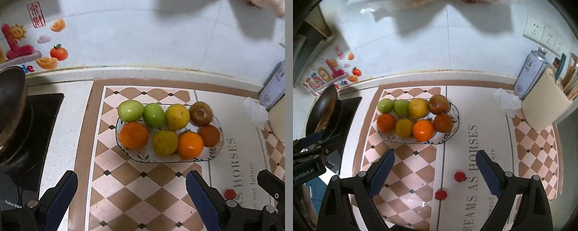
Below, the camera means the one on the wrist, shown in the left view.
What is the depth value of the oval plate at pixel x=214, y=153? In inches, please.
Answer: 13.3
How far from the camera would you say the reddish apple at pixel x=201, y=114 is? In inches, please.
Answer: 13.9
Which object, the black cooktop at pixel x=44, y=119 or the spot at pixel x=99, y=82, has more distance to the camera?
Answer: spot at pixel x=99, y=82
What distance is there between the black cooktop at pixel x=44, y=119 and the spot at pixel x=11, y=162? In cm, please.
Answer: 16.5
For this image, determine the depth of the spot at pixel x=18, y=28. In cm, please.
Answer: 28.2
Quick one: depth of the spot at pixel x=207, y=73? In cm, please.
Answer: 47.1
